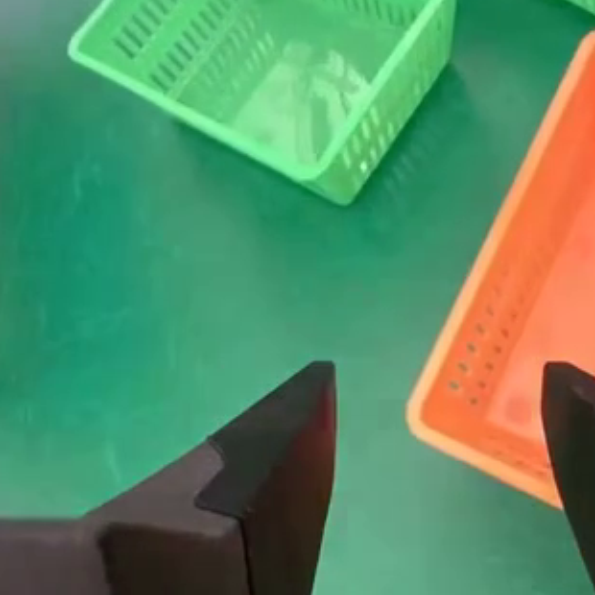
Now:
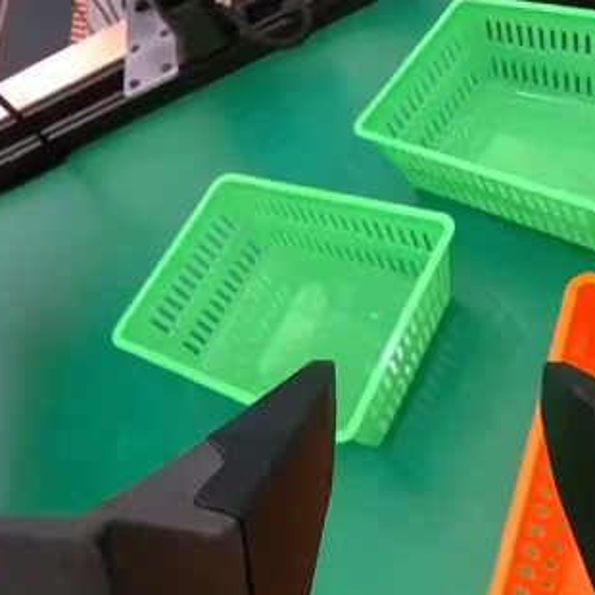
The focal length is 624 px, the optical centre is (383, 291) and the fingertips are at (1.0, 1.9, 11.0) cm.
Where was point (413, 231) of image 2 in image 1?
out of view
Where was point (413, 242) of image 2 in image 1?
out of view
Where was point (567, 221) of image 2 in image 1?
out of view
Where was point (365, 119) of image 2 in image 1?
out of view
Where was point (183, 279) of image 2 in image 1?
out of view
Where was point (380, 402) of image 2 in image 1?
[354, 152]
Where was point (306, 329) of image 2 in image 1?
[289, 78]
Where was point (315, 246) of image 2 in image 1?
out of view
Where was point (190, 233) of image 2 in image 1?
out of view
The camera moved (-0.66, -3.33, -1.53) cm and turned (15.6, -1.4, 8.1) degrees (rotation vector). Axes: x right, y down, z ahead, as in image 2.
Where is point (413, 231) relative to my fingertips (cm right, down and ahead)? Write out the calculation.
In image 1: out of view, so can't triangulate
Depth ≈ 30.1 cm
Right of the camera = (x − centre x) × depth / focal length = (413 − 383) × 30.1 / 624 = 1.4 cm
Down from the camera = (y − centre y) × depth / focal length = (231 − 291) × 30.1 / 624 = -2.9 cm
Offset = (right, down, depth) − fingertips = (1.4, -2.9, 30.1) − (1.0, 1.9, 11.0) = (0.4, -4.8, 19.1) cm
If I closed now, would that point be between the fingertips? no
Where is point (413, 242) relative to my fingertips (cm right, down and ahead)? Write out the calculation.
In image 1: out of view, so can't triangulate
Depth ≈ 30.9 cm
Right of the camera = (x − centre x) × depth / focal length = (413 − 383) × 30.9 / 624 = 1.5 cm
Down from the camera = (y − centre y) × depth / focal length = (242 − 291) × 30.9 / 624 = -2.4 cm
Offset = (right, down, depth) − fingertips = (1.5, -2.4, 30.9) − (1.0, 1.9, 11.0) = (0.5, -4.3, 19.9) cm
If I closed now, would that point be between the fingertips? no
